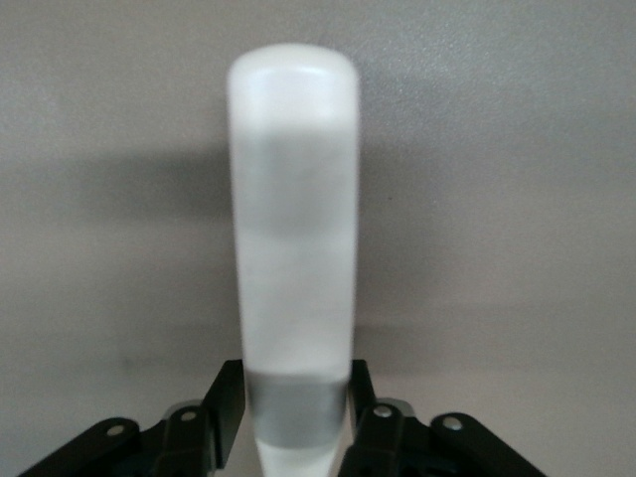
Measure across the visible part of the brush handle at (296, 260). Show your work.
True size ≈ 3.8 cm
Edge pixels: (237, 260), (355, 260)
Size in pixels = 355 - 237 = 118 px
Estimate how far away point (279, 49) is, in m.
0.104
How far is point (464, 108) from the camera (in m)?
0.150
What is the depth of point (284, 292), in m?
0.120
